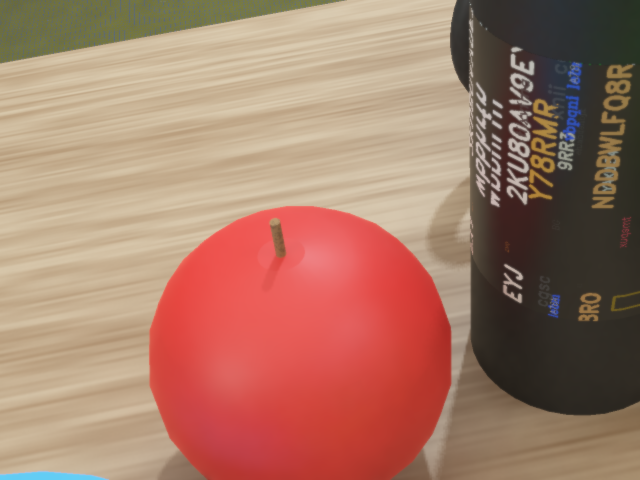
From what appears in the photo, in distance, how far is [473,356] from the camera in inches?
10.83

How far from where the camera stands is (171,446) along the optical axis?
0.865 feet

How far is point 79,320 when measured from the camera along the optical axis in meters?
0.306

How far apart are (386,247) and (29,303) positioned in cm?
15.2

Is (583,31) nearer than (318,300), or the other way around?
(583,31)

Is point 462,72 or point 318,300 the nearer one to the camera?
point 318,300

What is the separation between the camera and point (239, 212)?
1.107ft

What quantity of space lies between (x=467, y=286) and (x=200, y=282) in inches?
4.44

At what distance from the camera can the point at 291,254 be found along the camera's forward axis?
0.694ft

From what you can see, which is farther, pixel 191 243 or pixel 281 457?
pixel 191 243

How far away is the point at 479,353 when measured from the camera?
0.269 meters

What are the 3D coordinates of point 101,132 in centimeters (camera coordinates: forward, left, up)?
(38.7, 9.3, 4.6)

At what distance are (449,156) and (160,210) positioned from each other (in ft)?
0.369

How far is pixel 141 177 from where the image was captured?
0.360 meters

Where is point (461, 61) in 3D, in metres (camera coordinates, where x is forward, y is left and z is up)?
(0.312, -0.049, 0.062)

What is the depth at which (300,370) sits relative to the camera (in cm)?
19.8

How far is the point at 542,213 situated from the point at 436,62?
20.0 cm

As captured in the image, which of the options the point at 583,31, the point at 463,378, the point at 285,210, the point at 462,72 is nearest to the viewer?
the point at 583,31

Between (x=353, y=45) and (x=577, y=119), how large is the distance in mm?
239

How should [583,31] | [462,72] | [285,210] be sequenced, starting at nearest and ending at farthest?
[583,31]
[285,210]
[462,72]

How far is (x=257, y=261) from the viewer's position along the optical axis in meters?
0.211

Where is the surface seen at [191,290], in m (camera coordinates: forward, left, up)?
(0.214, 0.030, -0.012)

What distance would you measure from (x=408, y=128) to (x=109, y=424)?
0.168 metres
